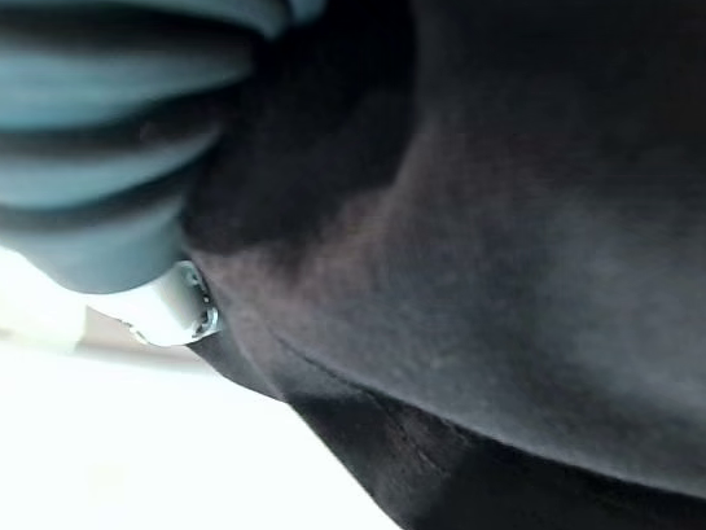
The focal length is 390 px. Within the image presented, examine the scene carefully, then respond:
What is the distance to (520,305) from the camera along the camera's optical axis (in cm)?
5.1

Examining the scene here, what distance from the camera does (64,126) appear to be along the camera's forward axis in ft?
0.19

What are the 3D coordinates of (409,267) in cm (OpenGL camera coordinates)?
(0.8, 0.0, -5.7)

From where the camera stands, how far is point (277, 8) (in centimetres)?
5.9

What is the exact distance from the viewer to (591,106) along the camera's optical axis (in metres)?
0.04

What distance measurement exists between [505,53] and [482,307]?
3.0cm

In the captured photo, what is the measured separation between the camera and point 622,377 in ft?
0.16

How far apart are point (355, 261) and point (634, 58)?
38mm

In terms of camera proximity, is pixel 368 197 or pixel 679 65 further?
pixel 368 197

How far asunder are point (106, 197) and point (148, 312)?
3.0 cm

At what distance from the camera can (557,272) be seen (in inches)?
1.87

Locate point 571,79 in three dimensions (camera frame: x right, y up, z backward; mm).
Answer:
(23, 19, -44)

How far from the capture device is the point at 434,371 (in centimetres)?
6.0

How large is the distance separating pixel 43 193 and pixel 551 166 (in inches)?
2.95

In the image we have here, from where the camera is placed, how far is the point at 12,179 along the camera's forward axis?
59mm

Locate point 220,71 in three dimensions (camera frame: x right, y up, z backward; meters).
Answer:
(-0.020, 0.030, -0.062)

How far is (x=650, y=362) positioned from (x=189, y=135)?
0.07m

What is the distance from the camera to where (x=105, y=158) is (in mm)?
61
